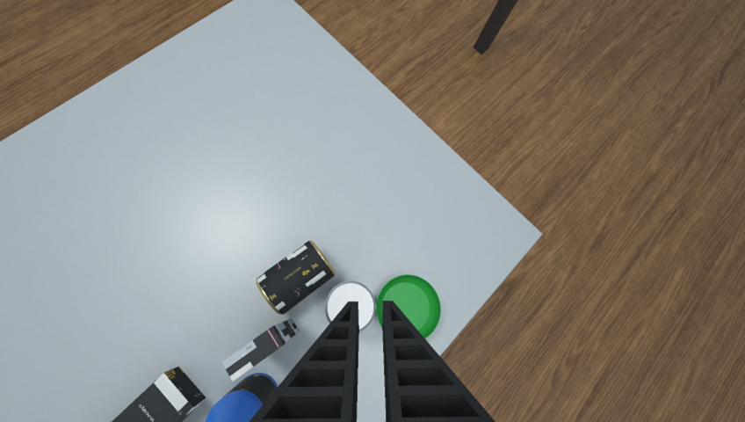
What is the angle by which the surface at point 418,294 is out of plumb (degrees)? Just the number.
89
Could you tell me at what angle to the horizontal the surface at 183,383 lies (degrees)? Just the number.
90
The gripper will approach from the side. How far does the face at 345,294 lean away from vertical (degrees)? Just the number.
90
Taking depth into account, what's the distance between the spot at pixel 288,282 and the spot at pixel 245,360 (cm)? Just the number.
14.3
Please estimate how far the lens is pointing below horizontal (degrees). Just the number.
74
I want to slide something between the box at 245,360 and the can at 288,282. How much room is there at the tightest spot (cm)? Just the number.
1.1
